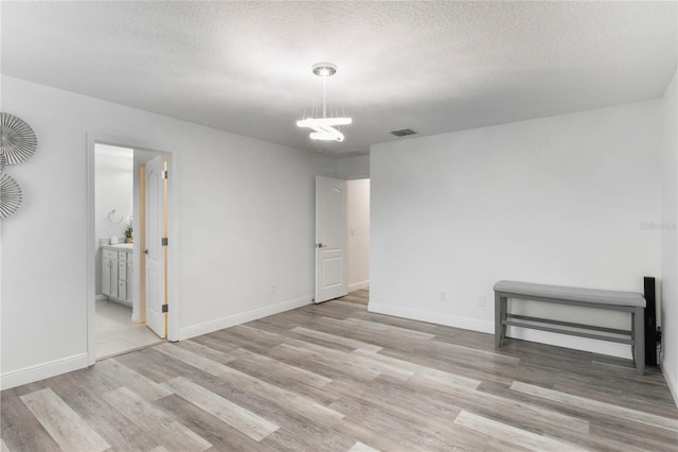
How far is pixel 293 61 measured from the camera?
103 inches

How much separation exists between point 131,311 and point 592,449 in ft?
19.1

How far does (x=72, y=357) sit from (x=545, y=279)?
191 inches

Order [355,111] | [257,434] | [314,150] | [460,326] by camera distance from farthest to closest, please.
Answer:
[314,150], [460,326], [355,111], [257,434]

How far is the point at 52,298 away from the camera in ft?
10.4

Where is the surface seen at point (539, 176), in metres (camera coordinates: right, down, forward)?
(2.28, -0.56, 4.07)

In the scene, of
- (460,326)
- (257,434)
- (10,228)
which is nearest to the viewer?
(257,434)

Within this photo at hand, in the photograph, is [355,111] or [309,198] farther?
[309,198]

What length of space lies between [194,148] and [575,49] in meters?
3.84

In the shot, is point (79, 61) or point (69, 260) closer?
point (79, 61)

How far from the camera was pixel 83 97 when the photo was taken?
333cm

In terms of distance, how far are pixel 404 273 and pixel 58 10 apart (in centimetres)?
443

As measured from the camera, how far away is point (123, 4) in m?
1.96

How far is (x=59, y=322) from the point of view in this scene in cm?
320

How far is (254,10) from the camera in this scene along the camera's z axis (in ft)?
6.57

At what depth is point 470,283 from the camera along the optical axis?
14.9 ft

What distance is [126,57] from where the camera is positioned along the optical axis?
8.46ft

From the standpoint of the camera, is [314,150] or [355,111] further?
[314,150]

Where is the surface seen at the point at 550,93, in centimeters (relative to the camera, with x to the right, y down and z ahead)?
(194, -121, 329)

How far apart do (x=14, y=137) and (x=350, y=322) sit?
3988 mm

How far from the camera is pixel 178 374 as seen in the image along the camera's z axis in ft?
10.6

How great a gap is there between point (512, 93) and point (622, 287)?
2.25 meters

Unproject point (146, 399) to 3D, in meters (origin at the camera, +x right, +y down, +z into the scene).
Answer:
(-1.48, 1.34, 2.76)
